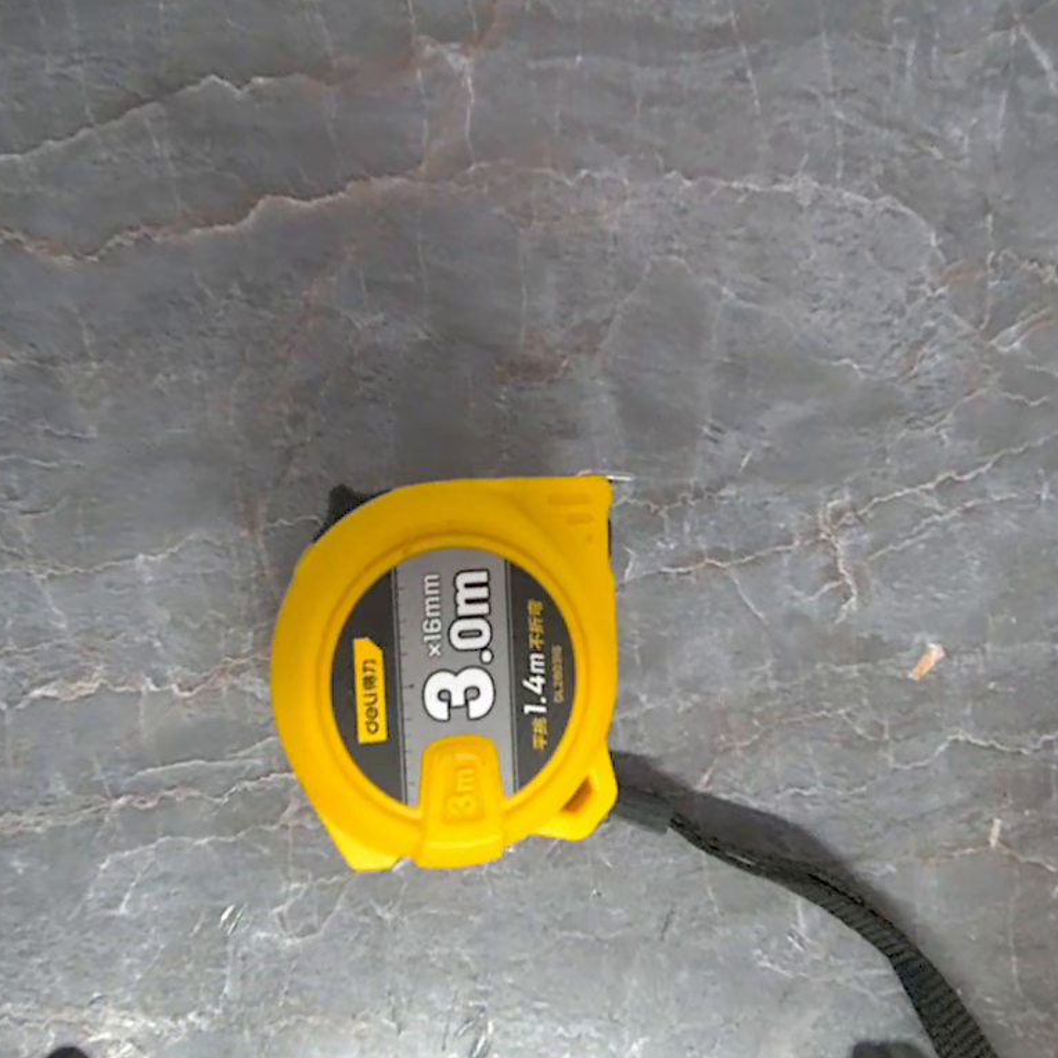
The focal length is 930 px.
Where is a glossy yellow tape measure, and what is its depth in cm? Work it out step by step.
Pixel: (447, 622)
Edges: (272, 682), (615, 667)
Apparent span = sqrt((615 - 272)^2 + (682 - 667)^2) = 343 px
True span ≈ 5.6 cm
Distance = focal length * true span / apparent span = 930 * 5.6 / 343 = 15.2 cm
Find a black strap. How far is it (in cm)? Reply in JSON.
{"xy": [661, 806], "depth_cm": 18.8}
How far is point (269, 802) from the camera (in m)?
0.177
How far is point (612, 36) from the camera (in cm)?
17.8
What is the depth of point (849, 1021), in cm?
19.7
